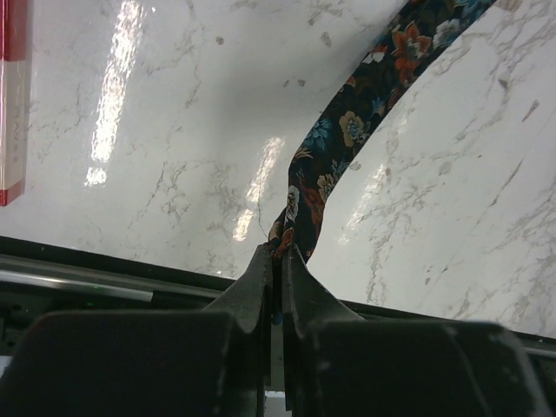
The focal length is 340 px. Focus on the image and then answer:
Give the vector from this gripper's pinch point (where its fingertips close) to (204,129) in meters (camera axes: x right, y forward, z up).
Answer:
(-0.056, 0.100, 0.078)

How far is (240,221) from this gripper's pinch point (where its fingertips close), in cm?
14.8

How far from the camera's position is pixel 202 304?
1.051 feet

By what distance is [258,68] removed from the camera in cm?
23.8

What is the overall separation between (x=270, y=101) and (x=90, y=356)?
239mm

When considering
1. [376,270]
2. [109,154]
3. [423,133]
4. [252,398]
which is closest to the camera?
[252,398]

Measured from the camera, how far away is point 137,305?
0.992ft

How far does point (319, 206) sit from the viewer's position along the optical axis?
0.193m

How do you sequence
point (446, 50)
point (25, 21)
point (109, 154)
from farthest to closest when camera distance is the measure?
point (446, 50) > point (109, 154) > point (25, 21)

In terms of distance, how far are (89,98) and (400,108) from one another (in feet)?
0.758

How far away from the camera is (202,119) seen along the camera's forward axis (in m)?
0.246

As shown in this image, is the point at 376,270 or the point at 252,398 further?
the point at 376,270

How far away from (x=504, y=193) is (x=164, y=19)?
0.351m

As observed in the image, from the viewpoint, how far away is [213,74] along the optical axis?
23.3cm

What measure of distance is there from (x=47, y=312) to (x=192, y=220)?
0.139 metres

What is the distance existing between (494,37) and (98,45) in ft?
0.961

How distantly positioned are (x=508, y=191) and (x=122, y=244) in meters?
0.377

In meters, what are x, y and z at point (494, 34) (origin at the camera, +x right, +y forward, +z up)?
(0.169, 0.268, 0.140)

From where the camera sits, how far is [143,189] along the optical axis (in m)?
0.260

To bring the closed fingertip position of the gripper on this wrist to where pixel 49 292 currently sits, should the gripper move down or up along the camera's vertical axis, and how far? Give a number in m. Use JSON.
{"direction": "down", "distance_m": 0.049}

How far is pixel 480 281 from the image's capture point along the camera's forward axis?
41.1 centimetres

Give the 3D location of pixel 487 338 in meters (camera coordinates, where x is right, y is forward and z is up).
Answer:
(0.020, 0.033, -0.013)

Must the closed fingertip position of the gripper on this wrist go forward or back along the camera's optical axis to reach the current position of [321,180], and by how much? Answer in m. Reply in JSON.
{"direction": "forward", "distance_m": 0.050}

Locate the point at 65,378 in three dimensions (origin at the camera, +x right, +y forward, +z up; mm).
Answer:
(-20, 31, -15)

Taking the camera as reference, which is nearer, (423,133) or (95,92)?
(95,92)

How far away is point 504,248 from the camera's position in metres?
0.393

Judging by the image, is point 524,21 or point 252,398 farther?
point 524,21
